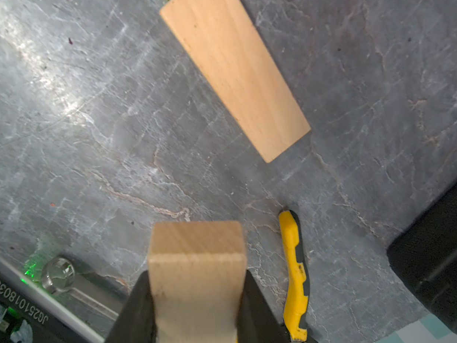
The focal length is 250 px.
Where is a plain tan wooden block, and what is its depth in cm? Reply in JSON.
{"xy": [196, 258], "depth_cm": 7.2}
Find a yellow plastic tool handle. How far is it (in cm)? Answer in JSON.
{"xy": [298, 289], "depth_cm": 18.5}
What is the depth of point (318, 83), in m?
0.142
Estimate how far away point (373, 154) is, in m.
0.169
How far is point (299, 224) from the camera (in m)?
0.162
